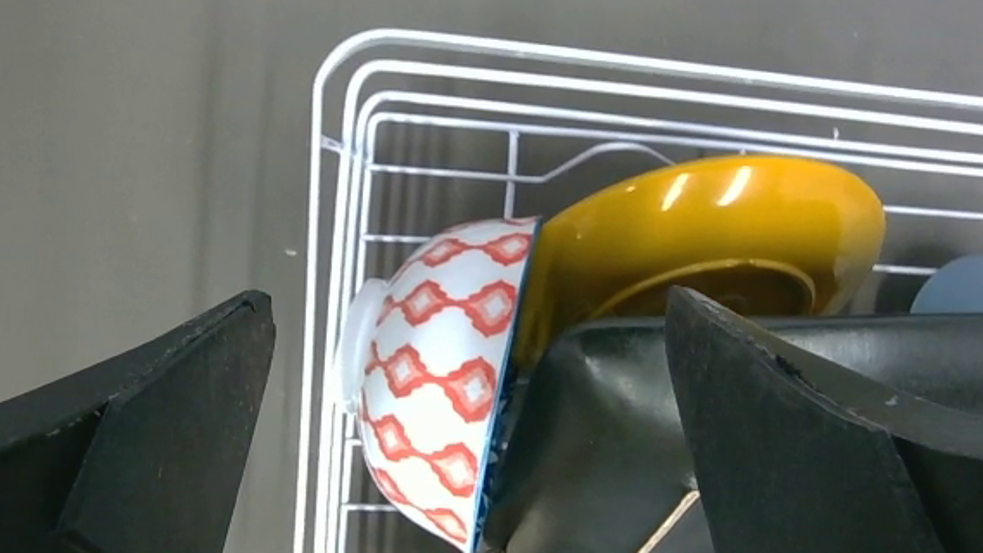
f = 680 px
Was the camera aimed too far right to have the light blue cup centred?
Answer:
no
When the yellow dish at <776, 235> is dragged toward the photo's centre, which side of it leads, left or right?
Answer:
left
